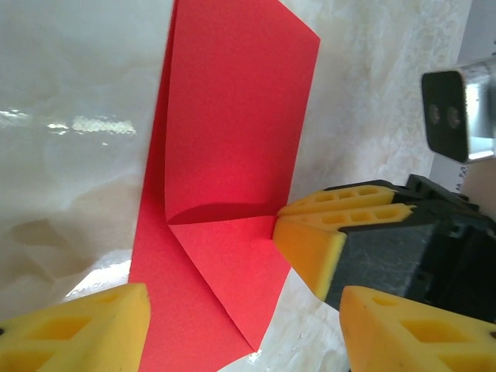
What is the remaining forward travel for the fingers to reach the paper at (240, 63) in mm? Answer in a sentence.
Looking down the gripper's axis, the fingertips are behind the paper by 70mm.
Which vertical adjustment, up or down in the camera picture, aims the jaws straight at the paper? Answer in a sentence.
In the camera picture, the vertical way to aim at the paper is up.
